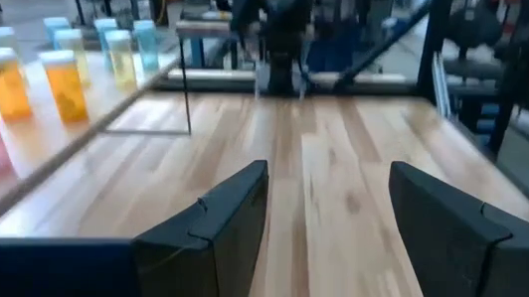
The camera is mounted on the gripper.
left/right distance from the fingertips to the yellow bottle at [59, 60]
Left: 22.0 cm
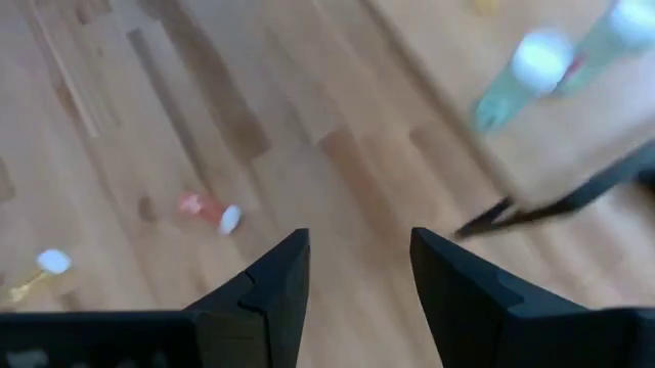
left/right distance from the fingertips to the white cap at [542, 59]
Right: 9.1 cm
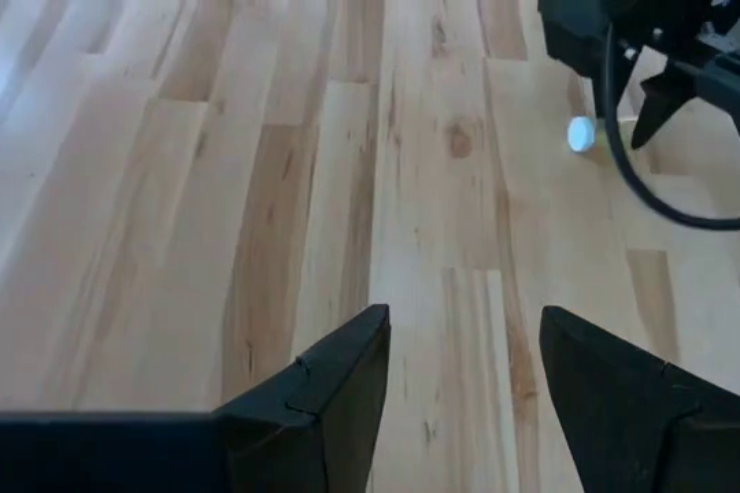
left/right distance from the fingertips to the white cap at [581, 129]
Right: 10.6 cm
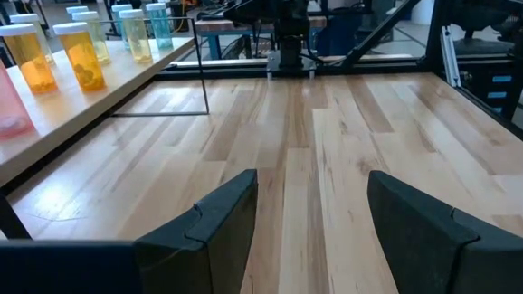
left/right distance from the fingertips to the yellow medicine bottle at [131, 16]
Left: 21.2 cm
